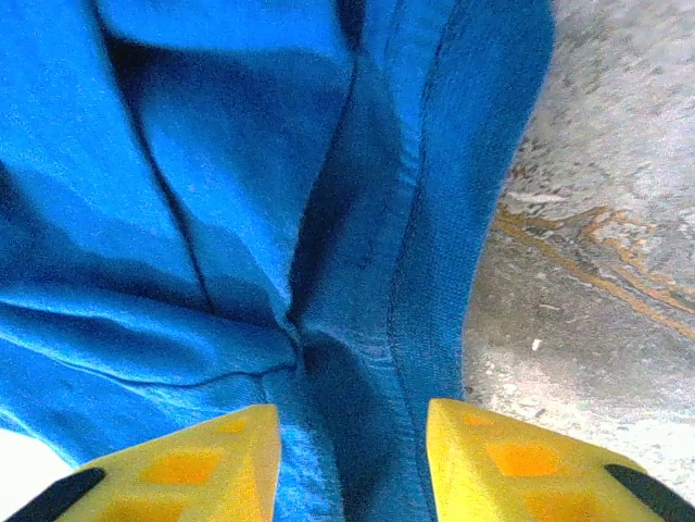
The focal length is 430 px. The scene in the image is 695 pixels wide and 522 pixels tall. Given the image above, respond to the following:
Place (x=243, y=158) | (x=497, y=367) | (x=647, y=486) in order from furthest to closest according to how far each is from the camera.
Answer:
(x=497, y=367)
(x=243, y=158)
(x=647, y=486)

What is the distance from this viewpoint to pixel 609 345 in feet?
0.310

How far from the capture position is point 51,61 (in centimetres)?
8.4

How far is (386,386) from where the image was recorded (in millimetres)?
105

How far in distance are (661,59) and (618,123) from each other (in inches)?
0.43

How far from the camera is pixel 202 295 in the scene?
10.9cm

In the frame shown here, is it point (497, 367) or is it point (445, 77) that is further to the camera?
point (497, 367)

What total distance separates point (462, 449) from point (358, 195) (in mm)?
51

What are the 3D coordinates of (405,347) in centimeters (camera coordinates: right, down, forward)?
(1.3, 2.0, 9.8)

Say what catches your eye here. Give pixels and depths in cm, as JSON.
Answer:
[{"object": "blue shirt", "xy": [218, 196], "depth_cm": 8.7}]

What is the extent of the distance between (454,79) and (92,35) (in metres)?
0.068

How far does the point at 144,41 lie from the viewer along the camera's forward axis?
0.263 feet

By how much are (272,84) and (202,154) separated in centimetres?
1.9

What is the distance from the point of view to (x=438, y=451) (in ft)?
0.276

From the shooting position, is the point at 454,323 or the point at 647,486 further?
the point at 454,323

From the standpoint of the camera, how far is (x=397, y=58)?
0.242 feet

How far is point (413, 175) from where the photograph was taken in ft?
0.273

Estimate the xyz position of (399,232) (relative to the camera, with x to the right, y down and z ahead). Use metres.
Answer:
(0.010, -0.006, 0.089)
